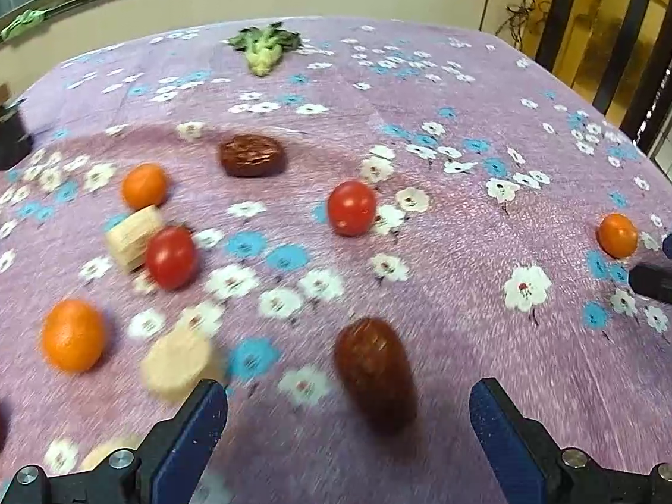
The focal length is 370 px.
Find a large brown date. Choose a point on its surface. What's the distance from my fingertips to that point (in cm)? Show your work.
Where the fingertips would meet: pixel (346, 380), depth ≈ 13.1 cm
Large brown date: pixel (375, 373), depth ≈ 13.5 cm
Ahead = object depth − fingertip depth = 13.5 − 13.1 = 0.4 cm
Right of the fingertips ≈ 1.1 cm
Down from the fingertips ≈ -0.1 cm
Distance = √(ahead² + right² + down²) = √(0.4² + 1.1² + (-0.1)²) = 1.2 cm
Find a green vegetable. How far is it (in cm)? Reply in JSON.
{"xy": [263, 46], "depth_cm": 36.3}
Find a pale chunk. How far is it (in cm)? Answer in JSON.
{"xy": [180, 365], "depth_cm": 13.1}
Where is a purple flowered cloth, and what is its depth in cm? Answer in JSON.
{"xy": [455, 91], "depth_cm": 36.1}
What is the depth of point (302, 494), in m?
0.125
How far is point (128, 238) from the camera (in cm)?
16.8
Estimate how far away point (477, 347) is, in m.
0.170
